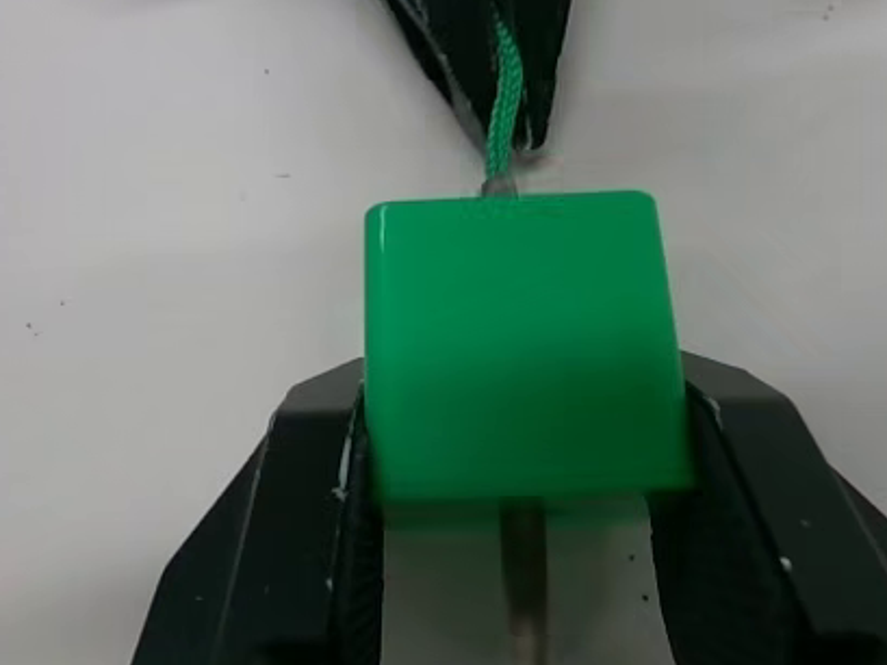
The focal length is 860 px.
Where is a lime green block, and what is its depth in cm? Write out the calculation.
Location: (523, 356)
Edges: (367, 360), (677, 345)
Span in the image = sqrt((677 - 367)**2 + (360 - 345)**2) = 310 px
Actual span ~ 2.8 cm
Distance from the camera = focal length * actual span / span in the image = 860 * 2.8 / 310 = 7.8 cm
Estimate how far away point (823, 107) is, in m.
0.112
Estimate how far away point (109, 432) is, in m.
0.102
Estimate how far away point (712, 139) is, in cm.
11.1
